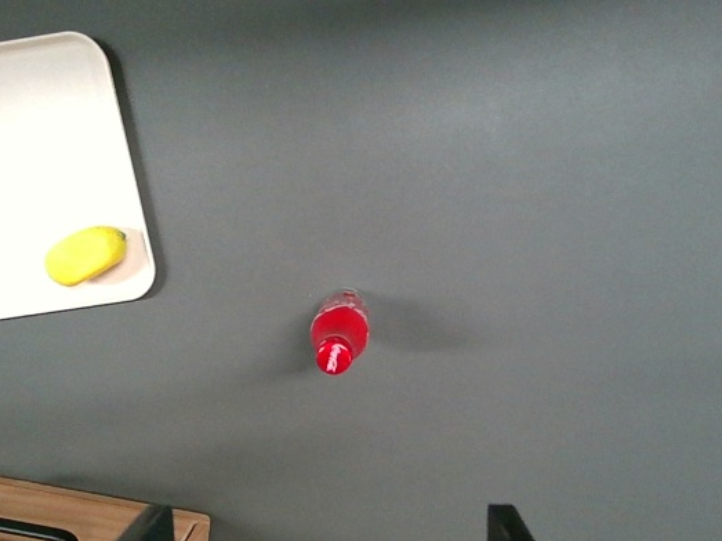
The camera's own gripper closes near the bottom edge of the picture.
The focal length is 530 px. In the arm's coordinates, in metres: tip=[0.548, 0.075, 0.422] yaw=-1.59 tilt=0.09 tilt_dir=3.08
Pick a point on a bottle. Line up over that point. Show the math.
Bottle: at (341, 330)
Where the gripper would land: (349, 317)
Offset right in the picture: about -0.006 m
Offset up in the picture: about -0.005 m
Picture right, in the arm's axes = (cos(yaw), sin(yaw)) = (cos(-1.59), sin(-1.59)) = (-0.019, -1.000)
Picture up, in the arm's axes = (-sin(yaw), cos(yaw)) = (1.000, -0.019)
Move = offset right * picture right + offset up * picture up = -0.006 * (-0.019, -1.000) + (-0.005) * (1.000, -0.019) = (-0.005, 0.006) m
New position = tip + move = (0.548, 0.075) + (-0.005, 0.006) = (0.543, 0.081) m
Length of the move = sqrt((-0.005)^2 + 0.006^2) = 0.008 m
Lined up before moving (within 0.02 m)? 0.008 < 0.02, so yes
